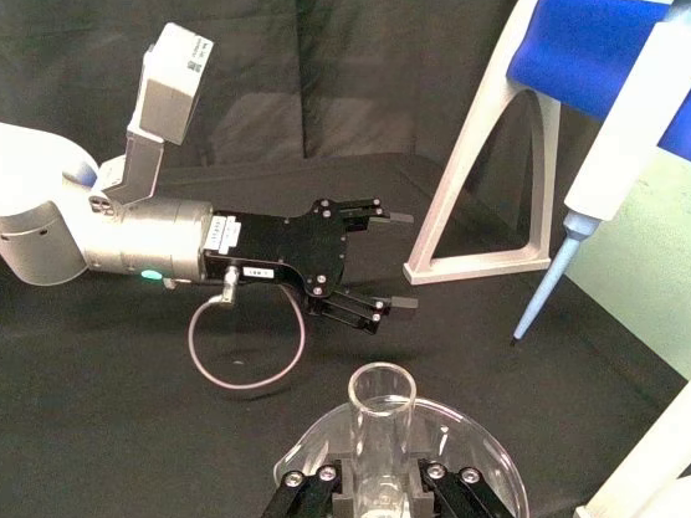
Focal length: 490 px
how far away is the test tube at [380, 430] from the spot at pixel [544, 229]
43.7 cm
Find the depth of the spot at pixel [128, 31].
61.7 cm
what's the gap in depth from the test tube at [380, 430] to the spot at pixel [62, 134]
53.7 cm
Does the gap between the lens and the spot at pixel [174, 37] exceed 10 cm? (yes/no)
yes
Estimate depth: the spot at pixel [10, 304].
44.5 cm
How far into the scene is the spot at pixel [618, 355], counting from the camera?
42.6 cm
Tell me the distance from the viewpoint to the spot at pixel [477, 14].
70.2 cm
